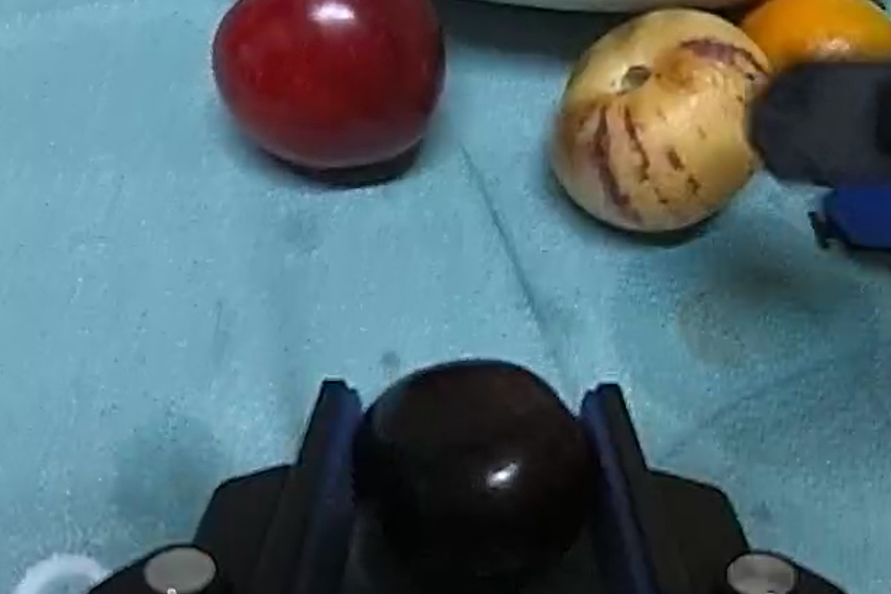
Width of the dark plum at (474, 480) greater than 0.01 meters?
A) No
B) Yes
B
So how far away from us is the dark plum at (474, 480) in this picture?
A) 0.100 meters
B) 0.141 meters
A
